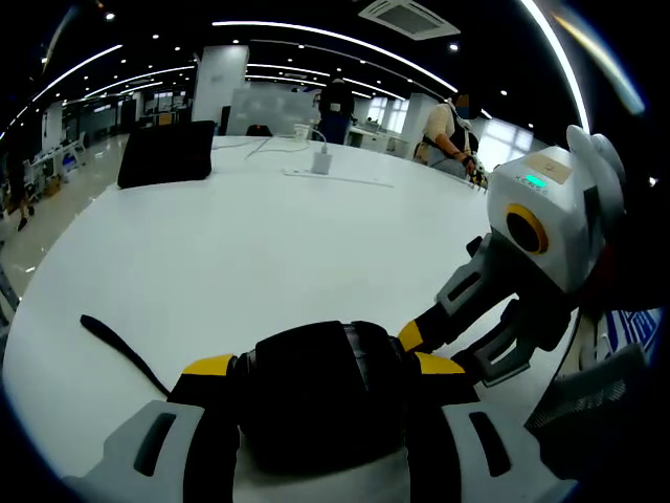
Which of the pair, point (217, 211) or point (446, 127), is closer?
point (217, 211)

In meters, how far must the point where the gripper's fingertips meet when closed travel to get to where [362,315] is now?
0.098

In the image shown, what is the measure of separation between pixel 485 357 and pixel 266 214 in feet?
1.058

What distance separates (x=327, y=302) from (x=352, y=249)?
0.104 meters

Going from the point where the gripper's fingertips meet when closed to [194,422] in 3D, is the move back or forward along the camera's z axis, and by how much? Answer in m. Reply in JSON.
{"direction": "back", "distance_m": 0.068}

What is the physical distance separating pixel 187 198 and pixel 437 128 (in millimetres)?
1580

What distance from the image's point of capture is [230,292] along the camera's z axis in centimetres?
19.6

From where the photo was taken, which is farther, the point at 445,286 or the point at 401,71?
the point at 401,71

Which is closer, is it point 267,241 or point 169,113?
point 267,241

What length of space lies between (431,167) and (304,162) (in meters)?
1.142

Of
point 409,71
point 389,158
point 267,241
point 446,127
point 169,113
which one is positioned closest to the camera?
point 267,241

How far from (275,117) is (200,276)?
1118 mm

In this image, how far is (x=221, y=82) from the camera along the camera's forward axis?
3.262 metres

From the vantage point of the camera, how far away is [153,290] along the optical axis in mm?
169

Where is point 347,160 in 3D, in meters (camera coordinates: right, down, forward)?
(0.062, -0.352, 0.771)

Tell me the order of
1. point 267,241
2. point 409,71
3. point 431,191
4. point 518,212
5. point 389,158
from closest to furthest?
point 518,212, point 267,241, point 431,191, point 389,158, point 409,71

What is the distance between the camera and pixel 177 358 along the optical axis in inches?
5.07

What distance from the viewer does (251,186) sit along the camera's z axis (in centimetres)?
40.8

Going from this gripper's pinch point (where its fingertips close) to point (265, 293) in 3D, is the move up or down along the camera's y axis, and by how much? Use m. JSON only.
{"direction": "up", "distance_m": 0.022}

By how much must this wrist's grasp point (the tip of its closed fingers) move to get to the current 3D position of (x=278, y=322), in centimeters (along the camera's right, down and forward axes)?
(-4.8, -0.1, 6.9)

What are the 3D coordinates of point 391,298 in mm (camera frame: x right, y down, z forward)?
(67, 47, 237)

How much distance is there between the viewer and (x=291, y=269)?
0.242 m

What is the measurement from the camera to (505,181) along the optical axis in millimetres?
76

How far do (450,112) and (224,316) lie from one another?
1.817 m

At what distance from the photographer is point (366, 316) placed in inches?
8.24

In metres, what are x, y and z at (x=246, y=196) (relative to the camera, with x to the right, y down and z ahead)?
(-0.149, -0.105, 0.366)

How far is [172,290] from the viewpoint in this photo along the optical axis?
6.99 inches
